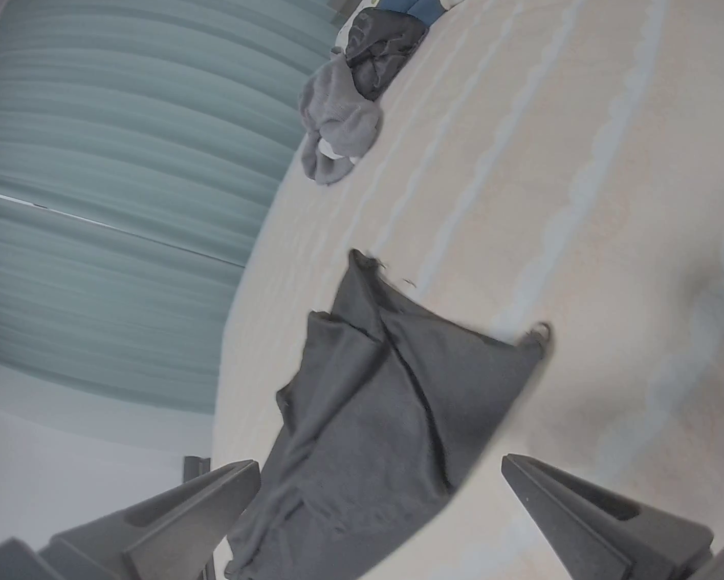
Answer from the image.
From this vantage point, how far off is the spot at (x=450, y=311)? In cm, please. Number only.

15.4

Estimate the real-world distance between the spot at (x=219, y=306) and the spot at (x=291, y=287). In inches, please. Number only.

62.8

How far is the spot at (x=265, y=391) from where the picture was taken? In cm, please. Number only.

41.9

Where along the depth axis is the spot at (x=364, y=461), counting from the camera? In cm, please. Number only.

15.4

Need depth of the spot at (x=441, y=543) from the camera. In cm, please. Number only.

9.9

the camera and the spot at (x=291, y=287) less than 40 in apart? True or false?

true

